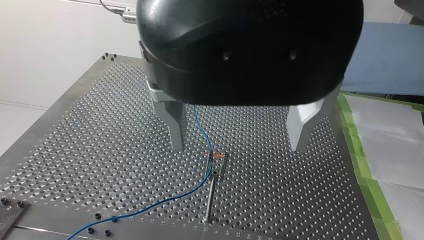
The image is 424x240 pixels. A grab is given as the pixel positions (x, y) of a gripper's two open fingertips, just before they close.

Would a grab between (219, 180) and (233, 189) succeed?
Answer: No

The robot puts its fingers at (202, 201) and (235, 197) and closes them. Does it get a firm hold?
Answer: No

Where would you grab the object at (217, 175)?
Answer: [[205, 180], [220, 190]]

